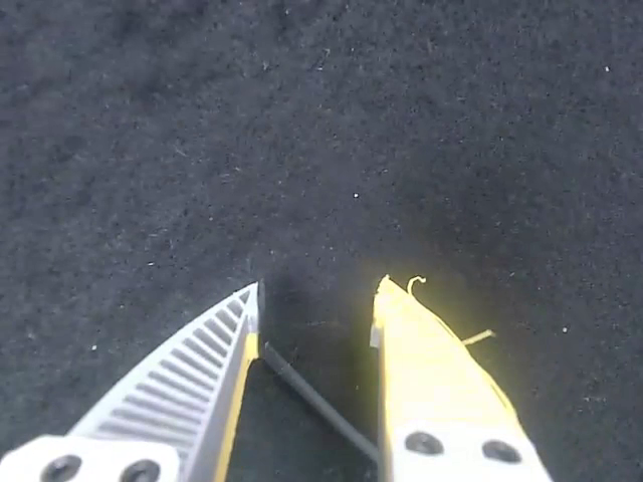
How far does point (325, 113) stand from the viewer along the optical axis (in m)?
0.141

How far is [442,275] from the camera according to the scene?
0.489 ft

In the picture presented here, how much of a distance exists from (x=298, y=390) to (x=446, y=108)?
0.101 meters

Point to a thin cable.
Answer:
(311, 397)

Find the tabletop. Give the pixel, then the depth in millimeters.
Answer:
[452, 121], 150 millimeters

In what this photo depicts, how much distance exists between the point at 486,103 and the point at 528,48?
0.084 ft

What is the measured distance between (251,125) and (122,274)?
0.057 meters

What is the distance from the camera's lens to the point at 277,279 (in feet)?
0.451

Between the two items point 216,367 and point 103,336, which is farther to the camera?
point 103,336

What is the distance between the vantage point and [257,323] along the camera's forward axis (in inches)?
4.38

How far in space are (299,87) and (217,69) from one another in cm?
2.5

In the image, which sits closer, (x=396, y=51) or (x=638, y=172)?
(x=396, y=51)

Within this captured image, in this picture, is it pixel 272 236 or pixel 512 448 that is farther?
pixel 272 236

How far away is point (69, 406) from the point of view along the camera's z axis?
0.125m

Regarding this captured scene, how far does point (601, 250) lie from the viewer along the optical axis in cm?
16.2

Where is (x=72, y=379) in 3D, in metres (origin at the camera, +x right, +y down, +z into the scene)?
(-0.065, 0.040, 0.125)

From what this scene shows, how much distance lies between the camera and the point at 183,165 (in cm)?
13.2

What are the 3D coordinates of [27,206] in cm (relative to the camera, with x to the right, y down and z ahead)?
(-7.6, -0.8, 12.3)

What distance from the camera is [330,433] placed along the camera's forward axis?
0.141 metres
